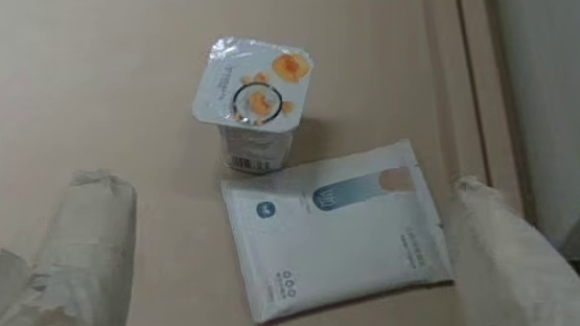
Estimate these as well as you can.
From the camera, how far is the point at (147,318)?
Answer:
38.1 cm.
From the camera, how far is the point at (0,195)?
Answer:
43.0 cm.
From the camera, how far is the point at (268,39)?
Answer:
49.4 cm.
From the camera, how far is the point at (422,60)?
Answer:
47.9 cm.
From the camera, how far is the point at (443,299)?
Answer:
38.2 cm.
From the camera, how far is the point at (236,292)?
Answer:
38.8 cm.
